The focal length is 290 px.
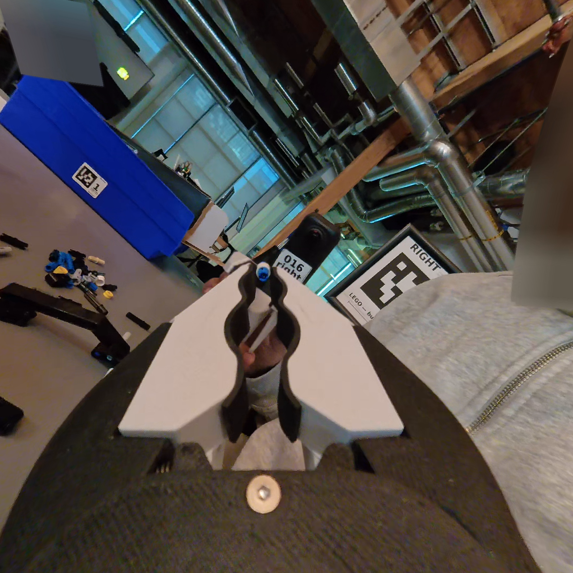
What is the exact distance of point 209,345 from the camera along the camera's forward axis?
84 mm

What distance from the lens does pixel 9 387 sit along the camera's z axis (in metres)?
0.119

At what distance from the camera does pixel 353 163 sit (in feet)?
9.955

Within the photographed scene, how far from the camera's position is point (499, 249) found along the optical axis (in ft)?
8.891

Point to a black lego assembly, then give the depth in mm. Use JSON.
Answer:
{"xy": [62, 311], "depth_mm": 151}

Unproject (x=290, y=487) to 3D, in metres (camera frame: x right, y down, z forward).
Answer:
(0.000, 0.036, 0.050)

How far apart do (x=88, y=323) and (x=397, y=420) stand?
0.164 metres

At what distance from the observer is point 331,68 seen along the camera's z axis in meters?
3.588

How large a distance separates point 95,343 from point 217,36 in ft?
18.944

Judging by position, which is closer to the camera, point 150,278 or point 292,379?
point 292,379

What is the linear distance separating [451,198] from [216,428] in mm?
3208

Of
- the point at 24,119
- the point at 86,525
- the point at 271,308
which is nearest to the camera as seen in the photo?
the point at 86,525

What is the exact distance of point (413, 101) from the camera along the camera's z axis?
253.0cm

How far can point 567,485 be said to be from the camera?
0.163 m

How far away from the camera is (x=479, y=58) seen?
106.03 inches

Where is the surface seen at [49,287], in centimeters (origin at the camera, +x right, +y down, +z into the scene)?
(-17.1, 0.1, 19.5)

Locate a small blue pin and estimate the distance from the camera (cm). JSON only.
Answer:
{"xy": [263, 272], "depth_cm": 13.9}

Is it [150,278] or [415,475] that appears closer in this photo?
[415,475]

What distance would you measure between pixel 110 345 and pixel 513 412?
0.271 meters

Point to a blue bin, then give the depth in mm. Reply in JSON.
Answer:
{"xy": [92, 165], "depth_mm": 399}

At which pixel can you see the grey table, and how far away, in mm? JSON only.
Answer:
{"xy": [17, 207], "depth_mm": 243}
